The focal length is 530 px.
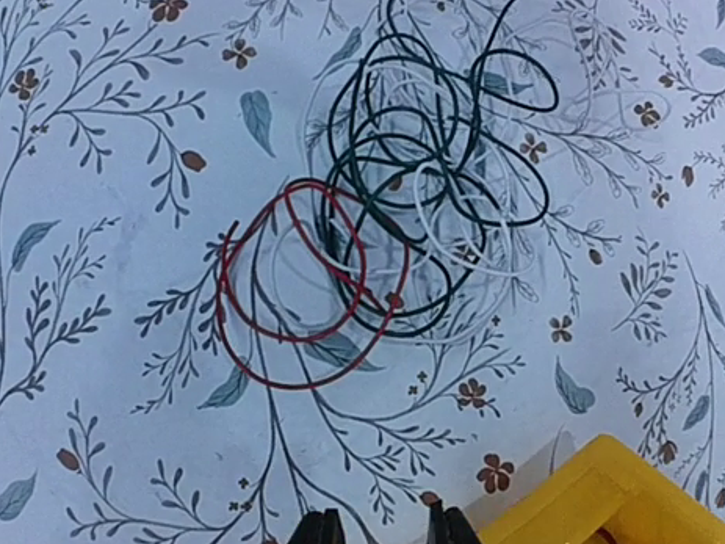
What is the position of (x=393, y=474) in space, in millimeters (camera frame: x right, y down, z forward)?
(12, 80, 202)

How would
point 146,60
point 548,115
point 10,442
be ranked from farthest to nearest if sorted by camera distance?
point 548,115
point 146,60
point 10,442

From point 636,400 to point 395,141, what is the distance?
6.39 inches

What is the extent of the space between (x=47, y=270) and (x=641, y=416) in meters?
0.270

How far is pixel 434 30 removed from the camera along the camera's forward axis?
0.236 m

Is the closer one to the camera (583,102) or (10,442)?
(10,442)

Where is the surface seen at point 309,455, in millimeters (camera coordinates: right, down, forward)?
(-21, 71, 198)

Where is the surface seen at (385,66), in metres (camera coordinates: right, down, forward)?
(0.010, -0.093, 0.229)

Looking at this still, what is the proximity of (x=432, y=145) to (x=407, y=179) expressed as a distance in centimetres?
2.0

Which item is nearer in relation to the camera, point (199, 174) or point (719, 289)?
point (199, 174)

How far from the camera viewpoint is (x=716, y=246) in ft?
0.795

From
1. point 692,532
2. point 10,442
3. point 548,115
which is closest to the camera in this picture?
point 692,532

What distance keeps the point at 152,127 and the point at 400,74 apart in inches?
4.39

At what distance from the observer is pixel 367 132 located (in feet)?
0.730

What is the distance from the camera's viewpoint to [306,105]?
0.723ft

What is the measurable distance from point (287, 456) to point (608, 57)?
252 millimetres

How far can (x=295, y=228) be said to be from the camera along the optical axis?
8.32 inches

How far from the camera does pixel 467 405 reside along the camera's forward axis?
0.690 ft

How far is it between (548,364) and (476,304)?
42 millimetres

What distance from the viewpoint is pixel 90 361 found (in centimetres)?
19.1

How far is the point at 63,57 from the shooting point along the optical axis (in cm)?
20.7

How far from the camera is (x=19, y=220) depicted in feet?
0.637

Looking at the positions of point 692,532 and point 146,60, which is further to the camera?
point 146,60
